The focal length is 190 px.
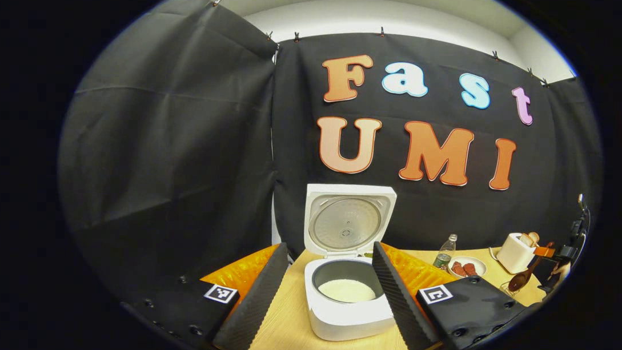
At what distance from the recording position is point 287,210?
111.1cm

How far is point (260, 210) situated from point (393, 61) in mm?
1198

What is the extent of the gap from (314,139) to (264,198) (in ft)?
1.572

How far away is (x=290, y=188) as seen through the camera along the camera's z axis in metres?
1.083

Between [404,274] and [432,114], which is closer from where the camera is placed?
[404,274]

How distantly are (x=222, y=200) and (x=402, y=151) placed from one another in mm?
863

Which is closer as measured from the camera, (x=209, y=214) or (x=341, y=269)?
(x=341, y=269)

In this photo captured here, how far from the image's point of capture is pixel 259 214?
0.993m

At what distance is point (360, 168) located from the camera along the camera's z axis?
88.3 centimetres

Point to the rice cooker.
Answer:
(348, 301)

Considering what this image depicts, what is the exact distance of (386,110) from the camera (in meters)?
0.779

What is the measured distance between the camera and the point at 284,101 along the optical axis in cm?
99.8

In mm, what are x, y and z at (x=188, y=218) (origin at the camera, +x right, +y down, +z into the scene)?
(-469, 186, 563)

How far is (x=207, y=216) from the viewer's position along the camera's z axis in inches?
25.85

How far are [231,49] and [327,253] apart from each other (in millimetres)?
1048

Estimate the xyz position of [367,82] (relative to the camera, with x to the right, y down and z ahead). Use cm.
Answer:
(28.0, -54.3, 79.5)

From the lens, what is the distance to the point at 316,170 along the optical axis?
1004 mm

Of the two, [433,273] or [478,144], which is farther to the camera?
[478,144]
